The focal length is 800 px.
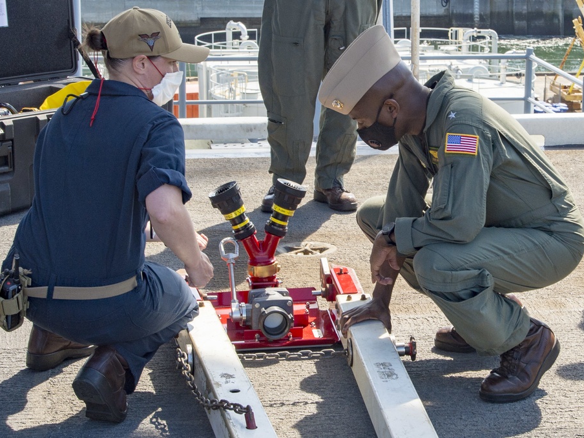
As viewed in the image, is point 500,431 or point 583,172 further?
point 583,172

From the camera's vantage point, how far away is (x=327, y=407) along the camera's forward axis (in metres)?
2.83

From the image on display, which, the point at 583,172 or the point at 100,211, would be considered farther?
the point at 583,172

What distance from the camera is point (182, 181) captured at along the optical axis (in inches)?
96.8

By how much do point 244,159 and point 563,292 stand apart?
117 inches

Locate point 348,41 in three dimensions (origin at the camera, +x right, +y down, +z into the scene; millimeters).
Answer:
(336, -1057, 4751)

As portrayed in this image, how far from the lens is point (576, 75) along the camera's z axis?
26.5m

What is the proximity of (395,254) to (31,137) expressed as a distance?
2906mm

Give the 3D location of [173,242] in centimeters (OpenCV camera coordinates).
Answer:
(-37, 7, 251)

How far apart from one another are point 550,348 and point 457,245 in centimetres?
52

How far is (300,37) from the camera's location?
4.67 metres

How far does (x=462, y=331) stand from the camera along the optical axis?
2744 millimetres

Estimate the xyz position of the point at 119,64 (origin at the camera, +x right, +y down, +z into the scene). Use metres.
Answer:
(-0.57, -0.51, 2.66)

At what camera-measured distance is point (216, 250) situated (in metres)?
4.43

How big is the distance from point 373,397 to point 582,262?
1976 mm

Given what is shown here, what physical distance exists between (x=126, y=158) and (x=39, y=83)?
3588mm

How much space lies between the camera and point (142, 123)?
2527 mm

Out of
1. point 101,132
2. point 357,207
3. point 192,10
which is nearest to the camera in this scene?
point 101,132

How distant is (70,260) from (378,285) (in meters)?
1.19

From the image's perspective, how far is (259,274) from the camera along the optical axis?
335 cm

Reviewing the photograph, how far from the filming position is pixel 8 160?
192 inches

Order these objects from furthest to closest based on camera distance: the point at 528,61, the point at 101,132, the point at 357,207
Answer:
the point at 528,61, the point at 357,207, the point at 101,132
